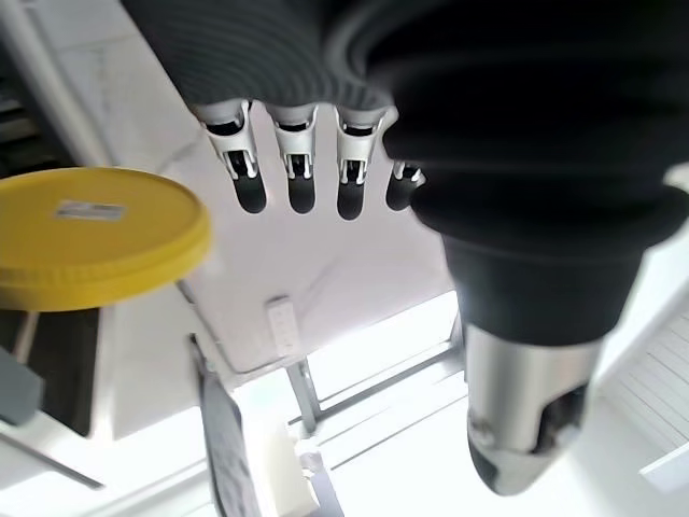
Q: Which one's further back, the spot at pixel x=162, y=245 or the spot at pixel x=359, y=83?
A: spot at pixel x=162, y=245
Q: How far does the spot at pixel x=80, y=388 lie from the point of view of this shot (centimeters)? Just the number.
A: 24.4
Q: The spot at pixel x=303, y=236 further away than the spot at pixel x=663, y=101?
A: Yes.
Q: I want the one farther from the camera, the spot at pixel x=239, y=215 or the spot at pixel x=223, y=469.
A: spot at pixel x=239, y=215
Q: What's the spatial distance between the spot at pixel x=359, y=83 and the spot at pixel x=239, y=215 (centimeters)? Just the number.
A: 64.8
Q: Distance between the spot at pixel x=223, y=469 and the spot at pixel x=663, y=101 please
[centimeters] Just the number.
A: 56.8
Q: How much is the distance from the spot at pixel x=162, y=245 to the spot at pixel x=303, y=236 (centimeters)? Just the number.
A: 52.1
